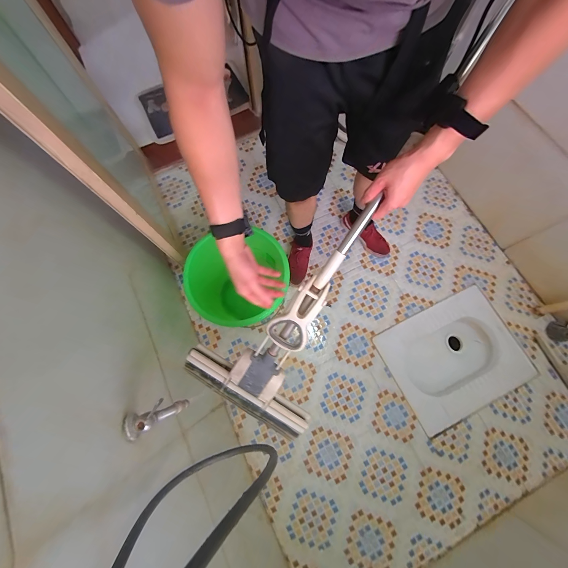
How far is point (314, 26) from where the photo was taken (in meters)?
0.365

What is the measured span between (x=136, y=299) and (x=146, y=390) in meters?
0.264

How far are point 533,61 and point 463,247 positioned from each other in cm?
105.8

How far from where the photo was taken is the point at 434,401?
102.4cm

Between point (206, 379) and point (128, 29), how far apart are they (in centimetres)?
202.7

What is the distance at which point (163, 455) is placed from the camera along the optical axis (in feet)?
1.625

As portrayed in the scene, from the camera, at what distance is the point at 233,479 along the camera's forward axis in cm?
90.5

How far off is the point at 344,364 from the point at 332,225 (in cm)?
64.3

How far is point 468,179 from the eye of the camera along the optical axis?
3.812 feet

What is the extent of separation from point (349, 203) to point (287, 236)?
0.353 m

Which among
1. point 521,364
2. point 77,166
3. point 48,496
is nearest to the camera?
point 48,496

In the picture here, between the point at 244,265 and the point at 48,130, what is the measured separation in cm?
42.2

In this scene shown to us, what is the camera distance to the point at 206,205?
15.86 inches

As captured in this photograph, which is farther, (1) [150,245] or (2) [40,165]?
(1) [150,245]

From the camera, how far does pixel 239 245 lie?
0.455 meters

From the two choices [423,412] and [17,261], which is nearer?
[17,261]

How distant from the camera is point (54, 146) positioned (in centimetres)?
46.6

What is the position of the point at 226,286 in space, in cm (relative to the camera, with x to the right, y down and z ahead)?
(-25.7, 0.9, 112.2)

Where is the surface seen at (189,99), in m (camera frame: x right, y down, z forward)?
(-0.119, -0.232, 0.314)

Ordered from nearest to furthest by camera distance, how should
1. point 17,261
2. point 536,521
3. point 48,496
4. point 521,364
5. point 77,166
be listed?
point 48,496 → point 17,261 → point 77,166 → point 536,521 → point 521,364

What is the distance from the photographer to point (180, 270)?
3.769 feet

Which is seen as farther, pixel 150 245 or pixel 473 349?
pixel 473 349

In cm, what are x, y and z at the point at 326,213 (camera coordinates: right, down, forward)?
(20.9, -34.5, 122.4)
